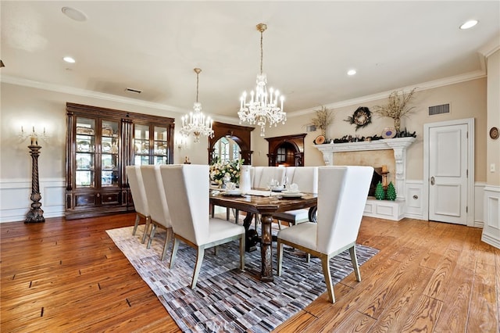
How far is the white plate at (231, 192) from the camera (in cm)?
251.5
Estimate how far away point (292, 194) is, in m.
2.324
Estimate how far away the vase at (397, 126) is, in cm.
462.5
